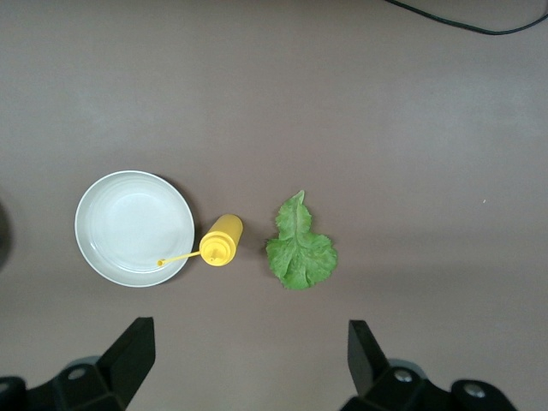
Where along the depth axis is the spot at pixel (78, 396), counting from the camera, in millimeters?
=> about 95 millimeters
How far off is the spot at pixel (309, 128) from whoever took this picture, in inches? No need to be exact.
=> about 22 inches
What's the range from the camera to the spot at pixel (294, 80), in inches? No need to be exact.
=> about 21 inches
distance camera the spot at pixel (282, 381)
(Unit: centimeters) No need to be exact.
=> about 62 centimeters
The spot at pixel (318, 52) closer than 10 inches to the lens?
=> nope
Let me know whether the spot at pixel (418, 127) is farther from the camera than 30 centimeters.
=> yep
